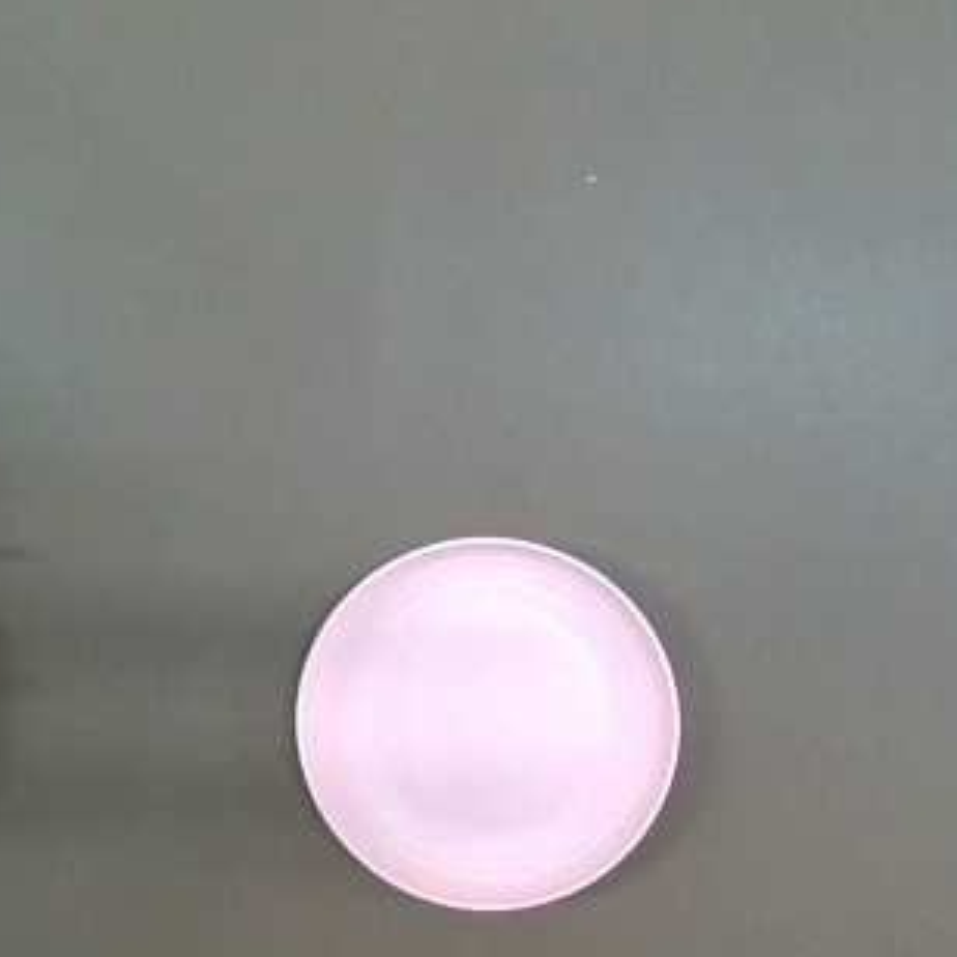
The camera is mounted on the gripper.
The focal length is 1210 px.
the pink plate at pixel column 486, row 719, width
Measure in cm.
19.7
